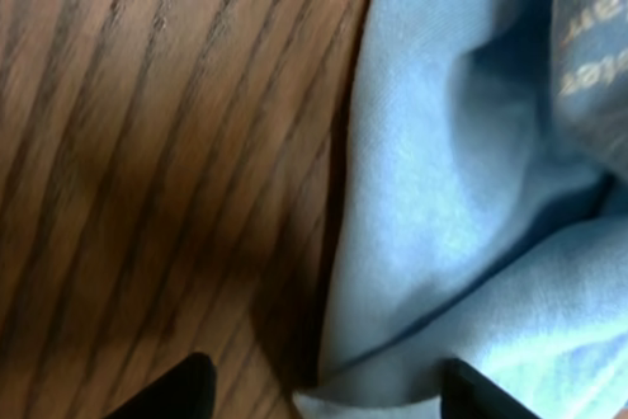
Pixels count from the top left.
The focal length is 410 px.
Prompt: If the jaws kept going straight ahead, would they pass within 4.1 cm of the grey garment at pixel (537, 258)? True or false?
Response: false

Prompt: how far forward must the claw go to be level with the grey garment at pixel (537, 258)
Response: The gripper's remaining advance to be level with the grey garment at pixel (537, 258) is 2.5 cm.

